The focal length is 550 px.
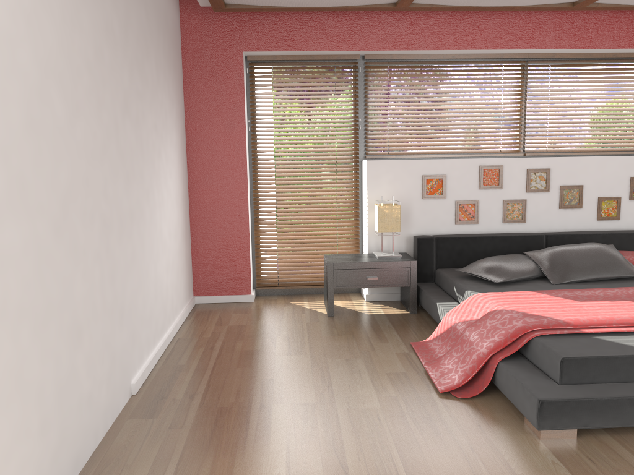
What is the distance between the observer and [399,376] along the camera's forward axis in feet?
10.0

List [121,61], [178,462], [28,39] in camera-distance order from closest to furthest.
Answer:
[28,39], [178,462], [121,61]

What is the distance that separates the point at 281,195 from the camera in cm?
484

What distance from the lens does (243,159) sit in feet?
15.1

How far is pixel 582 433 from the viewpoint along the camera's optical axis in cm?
239

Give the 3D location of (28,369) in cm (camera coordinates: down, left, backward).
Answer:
(42, 92, -175)

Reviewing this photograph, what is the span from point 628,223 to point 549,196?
0.75m

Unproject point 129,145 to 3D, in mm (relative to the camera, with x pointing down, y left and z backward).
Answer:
(-494, 1003, -2931)

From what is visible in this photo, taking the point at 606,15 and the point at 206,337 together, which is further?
the point at 606,15

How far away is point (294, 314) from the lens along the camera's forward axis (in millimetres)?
4349

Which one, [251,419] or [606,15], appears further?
[606,15]

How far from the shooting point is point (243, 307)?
4.60m

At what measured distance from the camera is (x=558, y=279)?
3.89 m

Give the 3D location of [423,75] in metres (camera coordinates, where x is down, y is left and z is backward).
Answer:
(-1.41, -0.92, -4.77)

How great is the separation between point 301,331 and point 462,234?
5.35ft

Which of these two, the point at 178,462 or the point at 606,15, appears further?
the point at 606,15

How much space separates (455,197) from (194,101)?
91.7 inches

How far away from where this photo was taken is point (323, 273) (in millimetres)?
5020

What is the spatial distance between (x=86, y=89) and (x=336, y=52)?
2.69 metres

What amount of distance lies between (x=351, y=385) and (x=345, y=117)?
2597mm

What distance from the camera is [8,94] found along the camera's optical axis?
1.68m

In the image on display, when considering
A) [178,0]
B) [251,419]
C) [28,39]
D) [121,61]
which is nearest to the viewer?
[28,39]

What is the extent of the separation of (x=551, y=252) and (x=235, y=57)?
2912 millimetres
